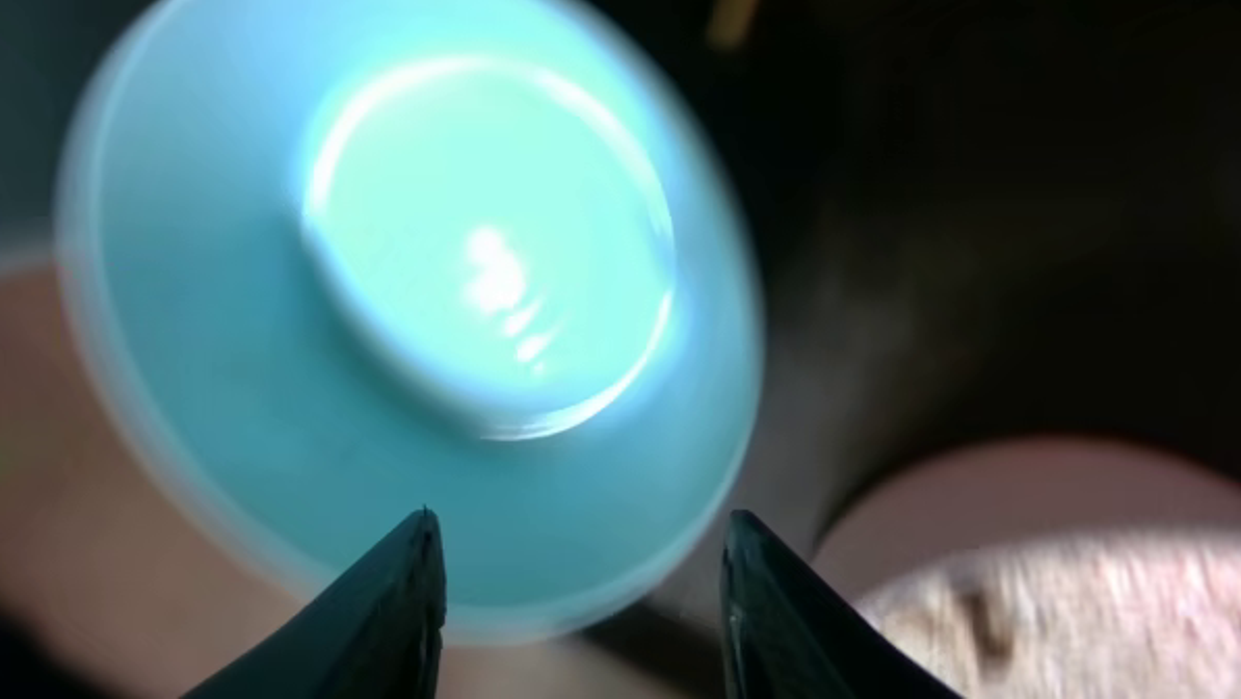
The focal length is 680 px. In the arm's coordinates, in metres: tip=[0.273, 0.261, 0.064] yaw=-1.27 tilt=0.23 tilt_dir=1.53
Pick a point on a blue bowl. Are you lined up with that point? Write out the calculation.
Blue bowl: at (285, 437)
Spot straight below the gripper: (637, 378)
Error right in the image: about -0.077 m
Error up in the image: about -0.013 m
Image right, in the arm's axes = (cos(yaw), sin(yaw)) = (cos(-1.27), sin(-1.27)) = (0.296, -0.955)
Image up, in the arm's axes = (-sin(yaw), cos(yaw)) = (0.955, 0.296)
Move = error right * image right + error up * image up = -0.077 * (0.296, -0.955) + (-0.013) * (0.955, 0.296) = (-0.035, 0.070) m
Goal = tip + move = (0.273, 0.261) + (-0.035, 0.070) = (0.238, 0.331) m
Length of the move = sqrt((-0.035)^2 + 0.070^2) = 0.078 m
Lined up (within 0.02 m)? 0.078 >= 0.02, so no
